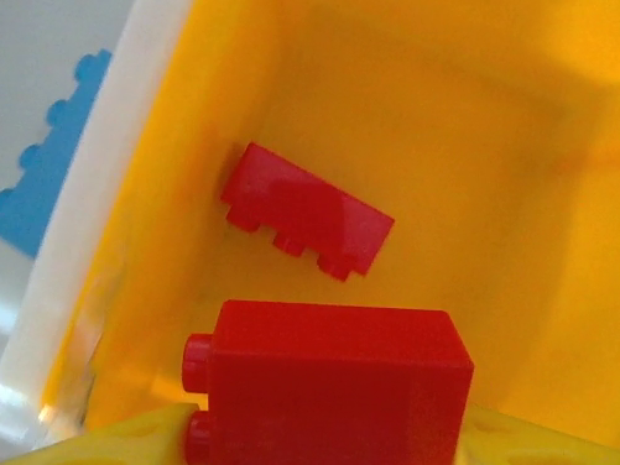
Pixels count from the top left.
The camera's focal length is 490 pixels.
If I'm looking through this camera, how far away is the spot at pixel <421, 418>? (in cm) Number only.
7
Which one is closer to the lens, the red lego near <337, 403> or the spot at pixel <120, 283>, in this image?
red lego near <337, 403>
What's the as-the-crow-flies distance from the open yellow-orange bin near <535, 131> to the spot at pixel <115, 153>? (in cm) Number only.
14
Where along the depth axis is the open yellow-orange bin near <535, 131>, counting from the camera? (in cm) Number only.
17
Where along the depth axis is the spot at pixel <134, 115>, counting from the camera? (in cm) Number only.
9
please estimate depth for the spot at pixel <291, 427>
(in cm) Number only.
7
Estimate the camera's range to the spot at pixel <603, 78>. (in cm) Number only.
14
